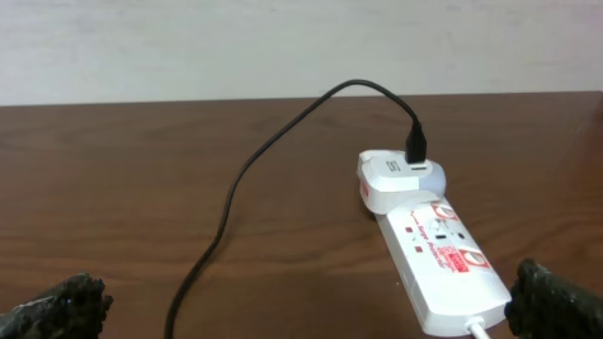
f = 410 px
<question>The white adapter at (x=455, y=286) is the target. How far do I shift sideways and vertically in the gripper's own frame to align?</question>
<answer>Right by 10.9 centimeters, then down by 12.7 centimeters.</answer>
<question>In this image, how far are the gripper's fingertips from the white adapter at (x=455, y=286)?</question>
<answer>22.4 centimeters.</answer>
